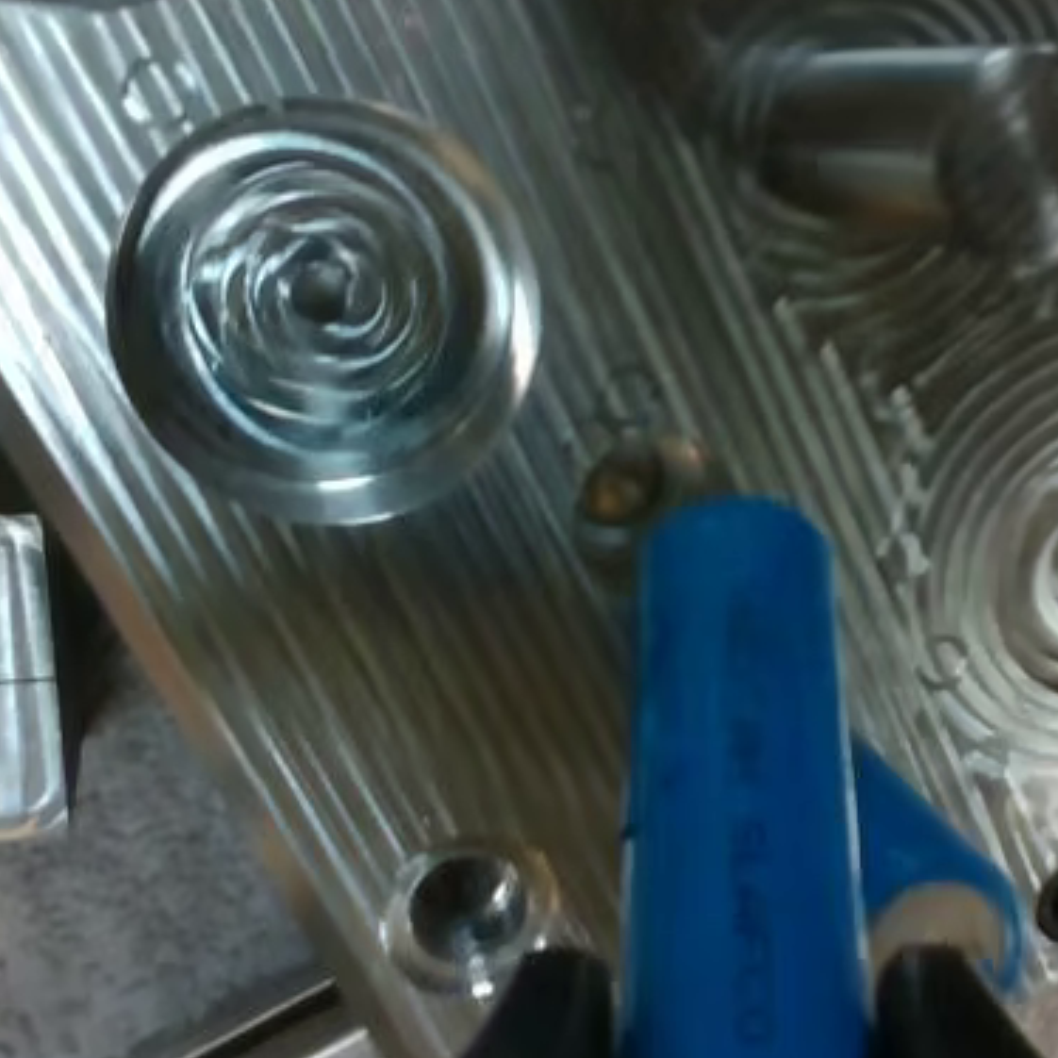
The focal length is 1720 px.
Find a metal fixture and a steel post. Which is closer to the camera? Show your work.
Metal fixture: at (468, 725), depth ≈ 18.2 cm
Steel post: at (971, 142), depth ≈ 13.4 cm
Compare the depths: 13.4 < 18.2
Answer: steel post
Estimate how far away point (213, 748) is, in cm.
17.7
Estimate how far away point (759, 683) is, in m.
0.121
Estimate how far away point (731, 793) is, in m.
0.113
